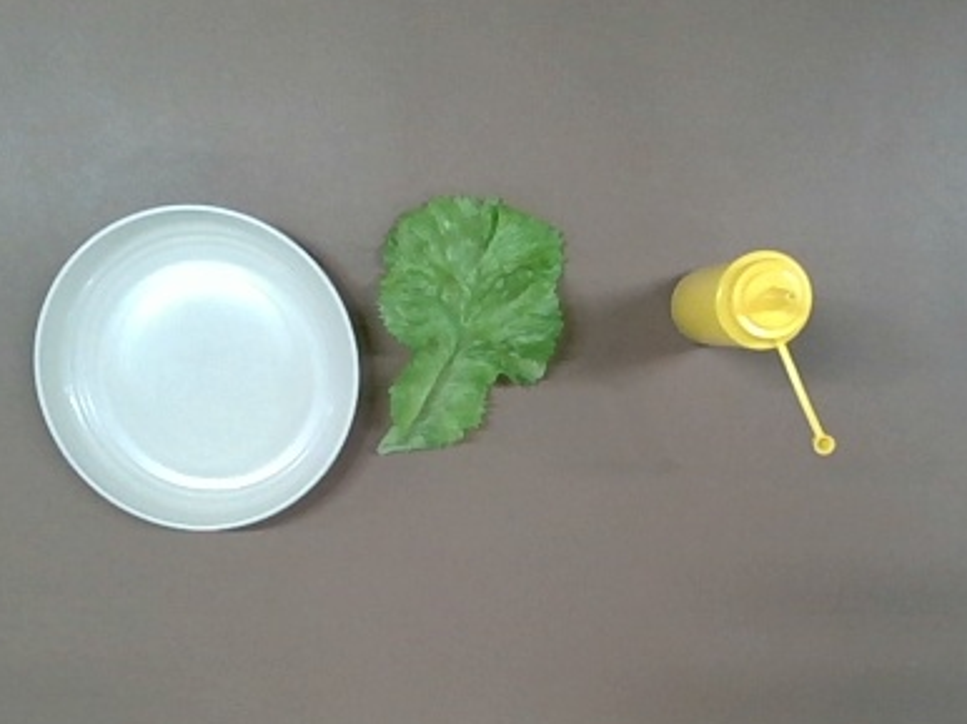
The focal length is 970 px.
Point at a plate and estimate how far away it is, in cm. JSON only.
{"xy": [194, 336], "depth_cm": 60.9}
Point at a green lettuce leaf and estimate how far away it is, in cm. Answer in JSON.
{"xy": [472, 264], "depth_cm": 58.7}
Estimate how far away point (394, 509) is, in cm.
63.2
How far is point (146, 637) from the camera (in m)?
0.65
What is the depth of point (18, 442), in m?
0.62
